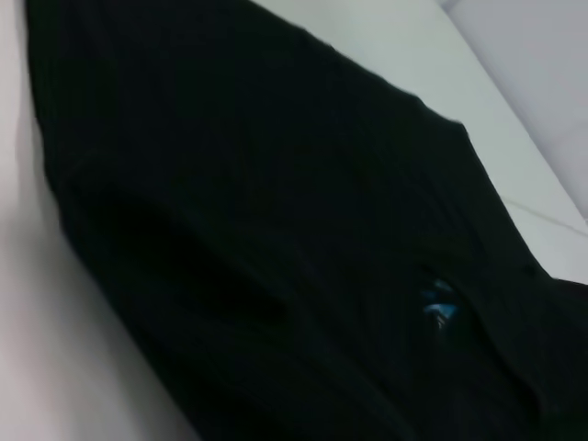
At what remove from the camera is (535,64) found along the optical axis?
0.984 metres

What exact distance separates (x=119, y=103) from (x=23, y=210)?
3.56 inches

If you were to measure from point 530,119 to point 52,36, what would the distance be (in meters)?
0.885

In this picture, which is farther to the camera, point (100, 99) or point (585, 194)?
point (585, 194)

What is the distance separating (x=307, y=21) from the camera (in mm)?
536

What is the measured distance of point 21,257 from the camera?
19.8 centimetres

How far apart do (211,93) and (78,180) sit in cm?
13.6

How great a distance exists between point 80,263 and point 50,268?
1.3cm

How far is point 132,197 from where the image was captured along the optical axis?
0.793ft

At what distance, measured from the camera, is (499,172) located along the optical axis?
0.707 meters

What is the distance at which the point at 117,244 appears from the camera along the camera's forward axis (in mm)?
229

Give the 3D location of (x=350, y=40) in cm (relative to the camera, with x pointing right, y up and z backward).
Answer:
(6.7, 19.4, -59.6)

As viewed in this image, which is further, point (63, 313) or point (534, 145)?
point (534, 145)

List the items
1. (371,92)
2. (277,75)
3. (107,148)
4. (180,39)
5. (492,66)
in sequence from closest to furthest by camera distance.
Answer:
(107,148) < (180,39) < (277,75) < (371,92) < (492,66)

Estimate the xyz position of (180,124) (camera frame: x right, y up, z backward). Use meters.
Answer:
(-0.058, 0.054, -0.306)

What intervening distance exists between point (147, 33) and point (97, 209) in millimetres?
147

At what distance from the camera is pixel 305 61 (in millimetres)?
467

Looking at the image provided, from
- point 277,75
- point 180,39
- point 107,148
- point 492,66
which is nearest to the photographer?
point 107,148

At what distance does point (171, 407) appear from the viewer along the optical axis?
0.206m

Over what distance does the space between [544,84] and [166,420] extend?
95.8cm

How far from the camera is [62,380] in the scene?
18.3 cm

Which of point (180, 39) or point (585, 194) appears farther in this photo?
point (585, 194)

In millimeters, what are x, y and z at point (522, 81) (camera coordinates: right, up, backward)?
(413, 252, -996)
